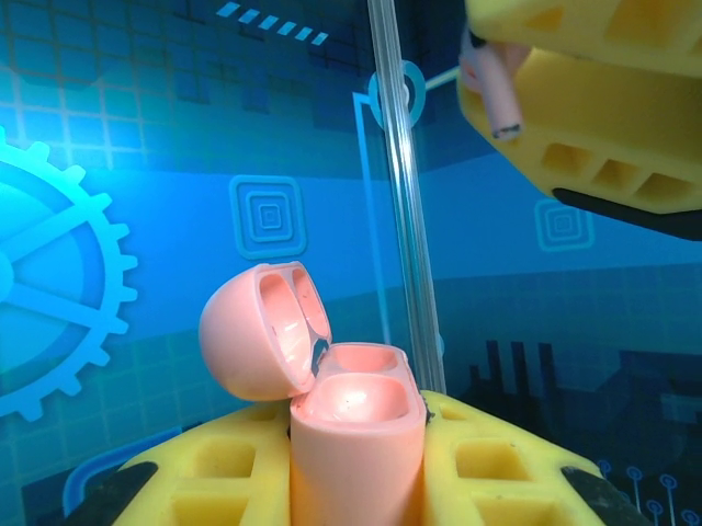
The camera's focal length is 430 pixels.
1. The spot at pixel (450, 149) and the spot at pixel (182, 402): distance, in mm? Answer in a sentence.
The spot at pixel (182, 402) lies at a distance from the spot at pixel (450, 149) of about 550 mm.
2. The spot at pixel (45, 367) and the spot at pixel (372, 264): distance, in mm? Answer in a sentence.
The spot at pixel (372, 264) lies at a distance from the spot at pixel (45, 367) of about 467 mm.
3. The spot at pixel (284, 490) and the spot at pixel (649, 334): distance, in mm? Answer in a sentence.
The spot at pixel (649, 334) lies at a distance from the spot at pixel (284, 490) of about 617 mm.
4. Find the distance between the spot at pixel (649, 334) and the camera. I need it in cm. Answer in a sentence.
Looking through the camera, the spot at pixel (649, 334) is about 53.6 cm away.
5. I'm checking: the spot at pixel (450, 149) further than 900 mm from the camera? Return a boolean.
False
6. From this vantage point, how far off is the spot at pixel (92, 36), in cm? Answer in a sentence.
The estimated depth of the spot at pixel (92, 36) from the camera is 46.3 cm.
